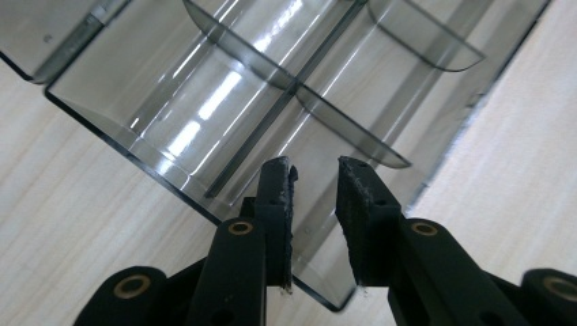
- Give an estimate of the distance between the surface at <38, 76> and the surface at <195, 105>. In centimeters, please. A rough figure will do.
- ~6 centimeters
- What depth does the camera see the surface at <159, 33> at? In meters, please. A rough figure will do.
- 0.15 meters, roughly.
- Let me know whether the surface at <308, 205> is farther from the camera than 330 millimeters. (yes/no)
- No
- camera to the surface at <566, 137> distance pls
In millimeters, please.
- I'd estimate 156 millimeters.
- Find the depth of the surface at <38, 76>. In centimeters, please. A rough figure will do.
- Depth: 10 centimeters.
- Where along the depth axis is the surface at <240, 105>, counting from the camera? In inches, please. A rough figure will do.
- Around 6 inches.
